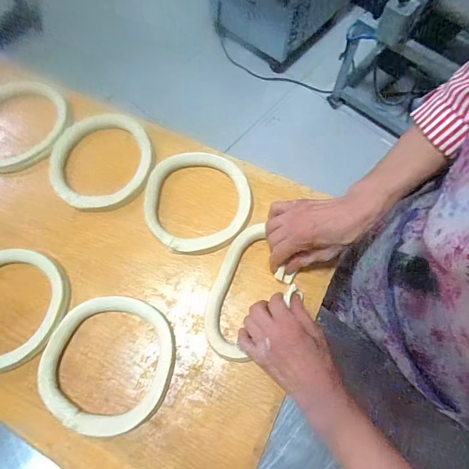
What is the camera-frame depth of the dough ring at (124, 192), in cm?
51.8
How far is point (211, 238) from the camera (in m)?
0.47
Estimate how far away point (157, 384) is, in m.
0.41
